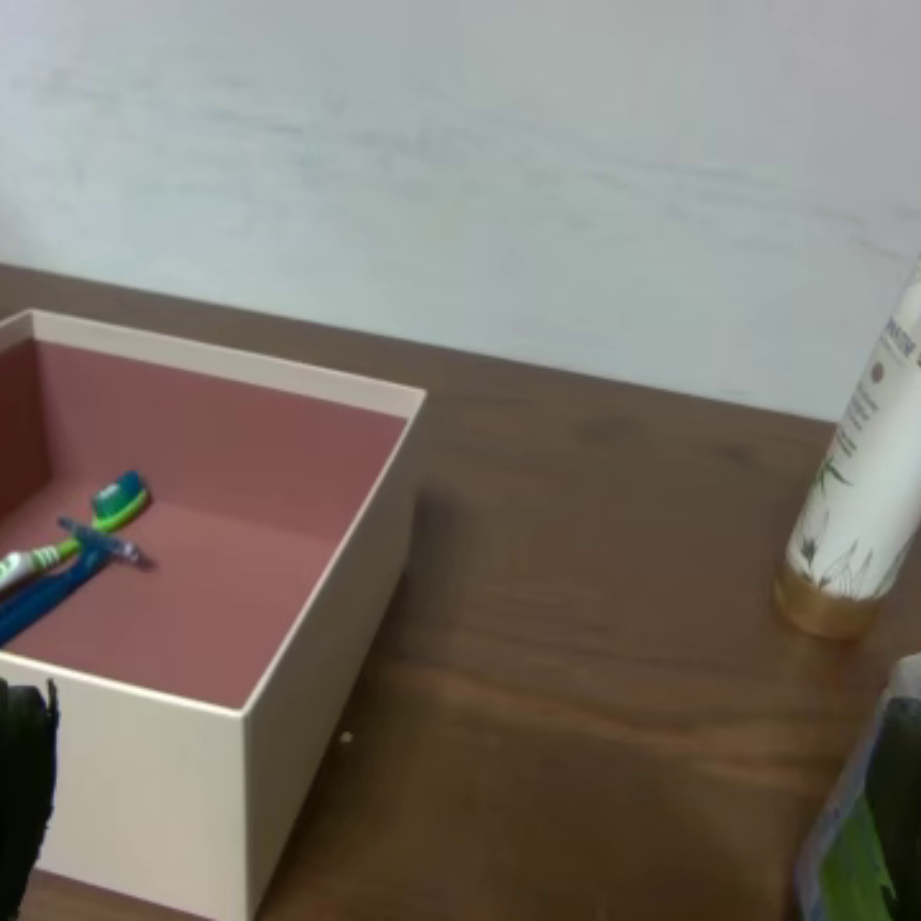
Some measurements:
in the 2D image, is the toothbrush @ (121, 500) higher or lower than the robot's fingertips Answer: higher
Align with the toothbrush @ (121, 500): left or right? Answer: left
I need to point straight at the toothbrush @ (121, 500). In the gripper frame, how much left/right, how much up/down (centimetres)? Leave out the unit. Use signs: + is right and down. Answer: (-15.9, 10.8)
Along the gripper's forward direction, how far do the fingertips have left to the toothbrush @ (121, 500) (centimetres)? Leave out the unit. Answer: 27.1
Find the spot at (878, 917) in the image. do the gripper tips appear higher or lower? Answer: higher
